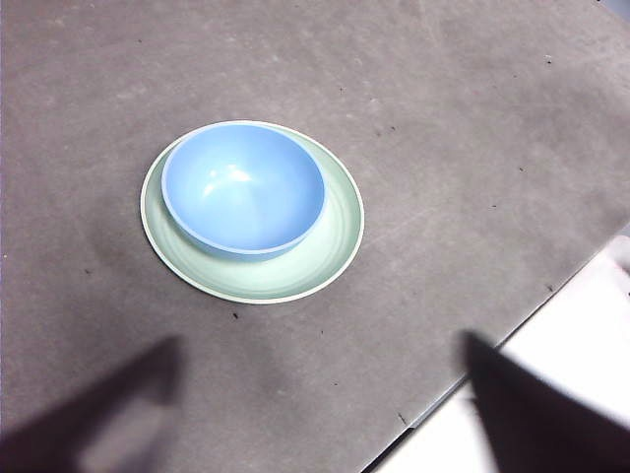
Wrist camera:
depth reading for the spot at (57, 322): 13.4 in
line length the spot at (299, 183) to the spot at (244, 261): 3.8 in
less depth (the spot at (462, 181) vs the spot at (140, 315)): The spot at (140, 315)
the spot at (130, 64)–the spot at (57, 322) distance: 11.7 in
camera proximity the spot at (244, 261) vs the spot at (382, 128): The spot at (244, 261)
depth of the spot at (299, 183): 16.9 in
